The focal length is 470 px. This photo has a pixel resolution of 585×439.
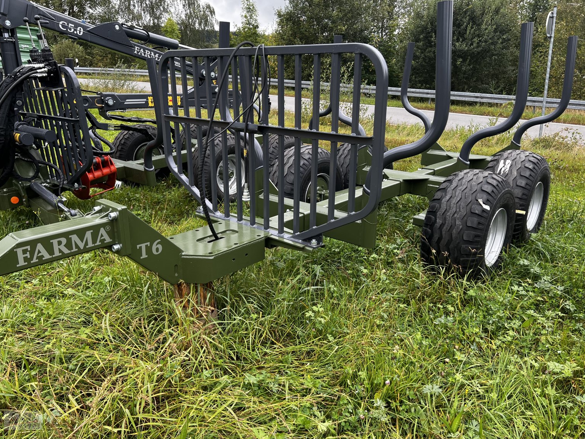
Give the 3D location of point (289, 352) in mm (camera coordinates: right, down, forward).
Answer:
(-18, 785, 2766)

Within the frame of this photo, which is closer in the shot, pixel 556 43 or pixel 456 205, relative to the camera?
pixel 456 205

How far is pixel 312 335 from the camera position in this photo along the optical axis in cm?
287

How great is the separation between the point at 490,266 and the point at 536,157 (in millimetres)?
1262

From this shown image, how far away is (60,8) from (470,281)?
41405mm

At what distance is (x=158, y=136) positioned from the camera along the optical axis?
12.7ft

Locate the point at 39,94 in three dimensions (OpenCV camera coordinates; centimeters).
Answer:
(-218, -108, 404)

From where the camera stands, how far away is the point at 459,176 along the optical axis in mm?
3634

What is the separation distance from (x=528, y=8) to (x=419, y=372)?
4037cm

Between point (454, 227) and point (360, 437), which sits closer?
point (360, 437)

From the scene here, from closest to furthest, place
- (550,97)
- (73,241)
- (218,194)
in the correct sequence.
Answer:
(73,241) < (218,194) < (550,97)

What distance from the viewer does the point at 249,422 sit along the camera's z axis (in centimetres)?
222

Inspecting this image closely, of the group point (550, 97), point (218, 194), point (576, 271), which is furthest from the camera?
point (550, 97)

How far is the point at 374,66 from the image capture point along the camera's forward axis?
92.0 inches

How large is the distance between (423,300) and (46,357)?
96.5 inches

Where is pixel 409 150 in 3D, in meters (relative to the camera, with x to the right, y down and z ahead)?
(0.73, -0.43, 2.93)

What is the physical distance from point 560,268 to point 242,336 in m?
2.71

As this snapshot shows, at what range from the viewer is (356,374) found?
100 inches

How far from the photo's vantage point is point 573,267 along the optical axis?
12.6 feet

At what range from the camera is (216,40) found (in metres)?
41.3

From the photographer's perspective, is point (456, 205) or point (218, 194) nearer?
point (456, 205)

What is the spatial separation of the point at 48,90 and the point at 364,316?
3.13 m

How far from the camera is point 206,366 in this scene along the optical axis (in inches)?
101
